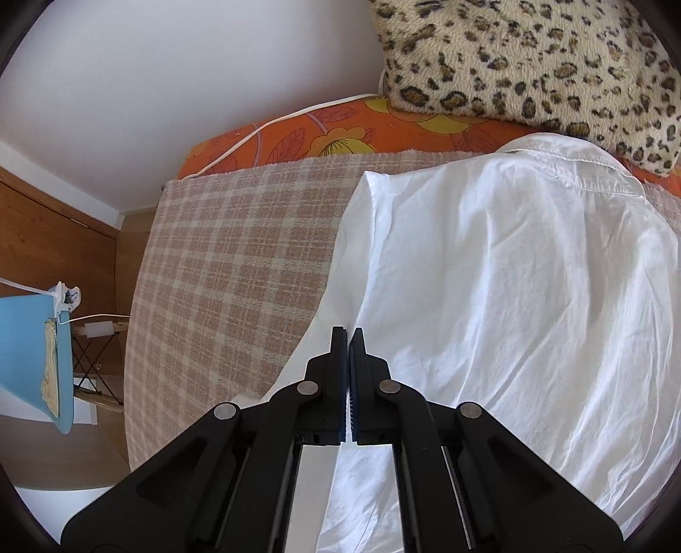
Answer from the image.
the surface at 543,157 z distance from camera: 5.5 in
sensor-to-surface at 216,378 distance: 8.1 in
deeper of the surface at 396,489 and the surface at 294,71: the surface at 294,71
camera range to the surface at 532,113: 5.9 in
the surface at 290,249 depth from viewpoint: 8.2 in
real distance the surface at 294,71 to the surface at 543,157: 11.3 in
the surface at 227,233 depth: 9.5 in
